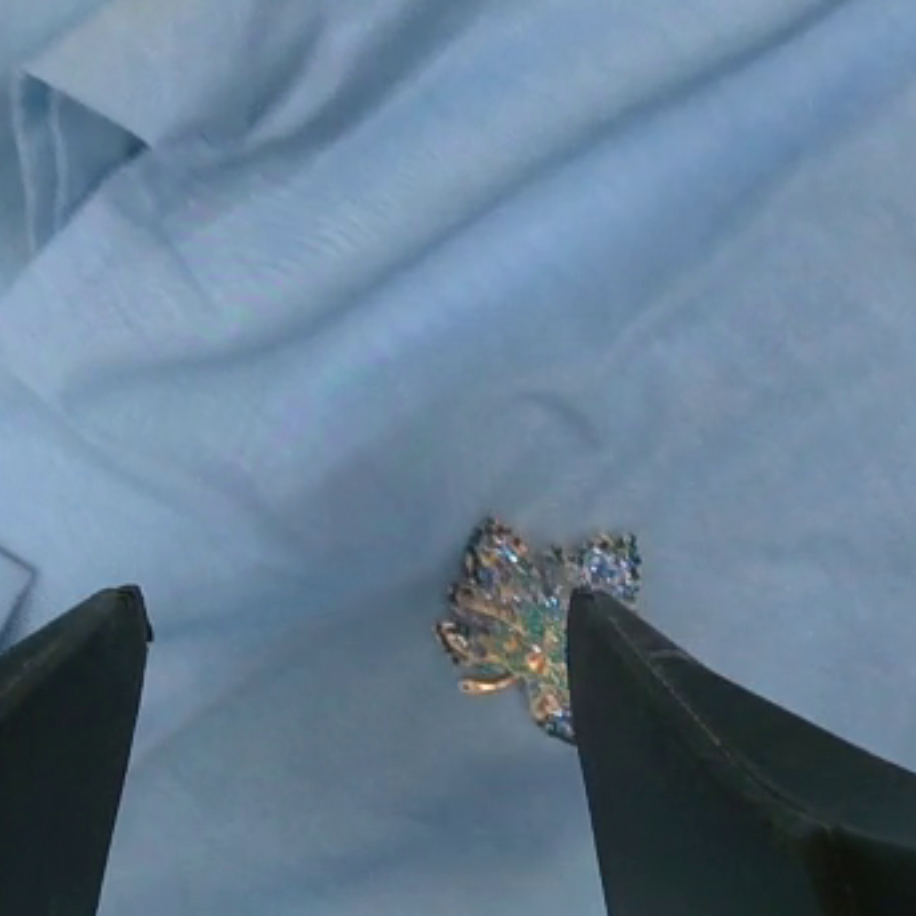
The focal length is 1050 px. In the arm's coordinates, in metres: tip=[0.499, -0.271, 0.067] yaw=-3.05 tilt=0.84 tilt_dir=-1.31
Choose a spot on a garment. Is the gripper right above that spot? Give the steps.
Garment: at (374, 190)
Going straight down, the gripper lands at: (395, 581)
Offset right in the image ≈ 0.000 m
Offset up in the image ≈ 0.063 m
Image right, in the arm's axes = (cos(yaw), sin(yaw)) = (cos(-3.05), sin(-3.05)) = (-0.996, -0.091)
Image up, in the arm's axes = (-sin(yaw), cos(yaw)) = (0.091, -0.996)
Move = offset right × image right + offset up × image up = 0.000 × (-0.996, -0.091) + 0.063 × (0.091, -0.996) = (0.006, -0.063) m
Target = tip + move = (0.499, -0.271) + (0.006, -0.063) = (0.505, -0.334) m
Length of the move = √(0.006² + (-0.063)²) = 0.063 m
Lined up (within 0.02 m)? 0.063 ≥ 0.02, so no
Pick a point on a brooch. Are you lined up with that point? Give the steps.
Brooch: at (504, 637)
Going straight down, the gripper lands at: (395, 581)
Offset right in the image ≈ 0.019 m
Offset up in the image ≈ -0.009 m
Image right, in the arm's axes = (cos(yaw), sin(yaw)) = (cos(-3.05), sin(-3.05)) = (-0.996, -0.091)
Image up, in the arm's axes = (-sin(yaw), cos(yaw)) = (0.091, -0.996)
Move = offset right × image right + offset up × image up = 0.019 × (-0.996, -0.091) + (-0.009) × (0.091, -0.996) = (-0.020, 0.007) m
Target = tip + move = (0.499, -0.271) + (-0.020, 0.007) = (0.479, -0.264) m
Length of the move = √((-0.020)² + 0.007²) = 0.021 m
Lined up (within 0.02 m)? 0.021 ≥ 0.02, so no
